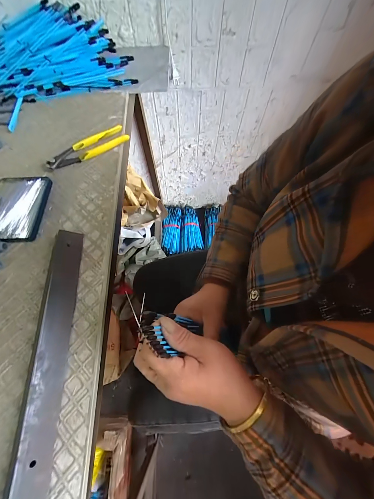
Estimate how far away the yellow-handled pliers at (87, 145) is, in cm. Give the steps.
Edges: (46, 166), (124, 133)
Physical size across the view ≈ 17.1 cm
Apparent size = √((124 − 46)² + (166 − 133)²) = 85 px
Focal length ≈ 210 px
Distance from the camera = focal length × physical size / apparent size = 210 × 17.1 / 85 = 42.2 cm
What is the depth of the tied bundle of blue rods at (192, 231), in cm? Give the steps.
Edges: (188, 206), (192, 251)
Physical size across the view ≈ 24.9 cm
Apparent size = √((192 − 188)² + (251 − 206)²) = 45 px
Distance from the camera = focal length × physical size / apparent size = 210 × 24.9 / 45 = 116.2 cm
